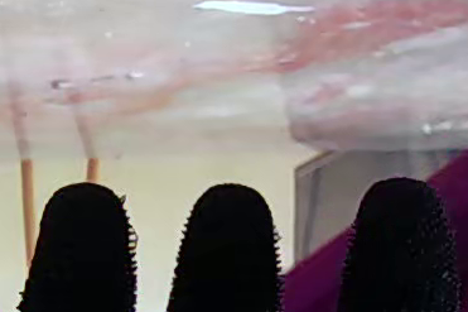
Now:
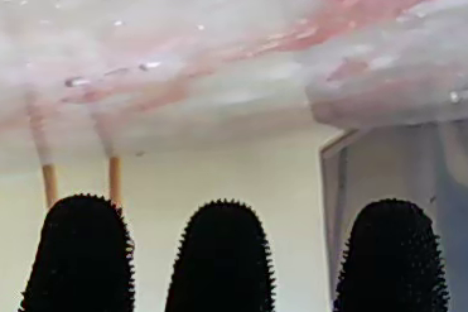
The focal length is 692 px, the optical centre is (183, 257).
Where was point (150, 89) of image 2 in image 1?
[134, 96]
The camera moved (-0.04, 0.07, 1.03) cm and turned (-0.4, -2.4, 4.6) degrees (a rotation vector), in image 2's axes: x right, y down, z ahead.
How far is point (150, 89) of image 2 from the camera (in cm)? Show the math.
In image 1: (134, 96)
Lens distortion: small
With the camera's turn undone = (134, 96) rotated by (0.4, 2.4, -4.6) degrees = (150, 95)
Shift in y = 95 − 89 = 6 px, too small to triangulate
Estimated depth ≈ 33.7 cm
